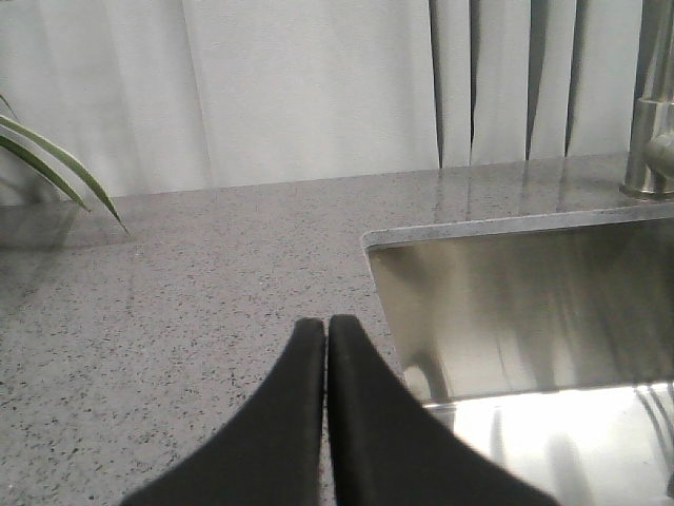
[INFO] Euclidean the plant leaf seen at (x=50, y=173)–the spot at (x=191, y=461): 622 mm
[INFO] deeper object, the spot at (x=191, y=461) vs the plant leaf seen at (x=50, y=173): The plant leaf seen at (x=50, y=173)
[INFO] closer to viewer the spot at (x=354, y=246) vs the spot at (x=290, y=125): The spot at (x=354, y=246)
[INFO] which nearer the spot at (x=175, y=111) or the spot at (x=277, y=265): The spot at (x=277, y=265)
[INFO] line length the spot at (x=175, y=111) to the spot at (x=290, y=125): 130 mm
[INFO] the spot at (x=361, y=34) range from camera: 575 mm
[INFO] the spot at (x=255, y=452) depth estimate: 67 mm
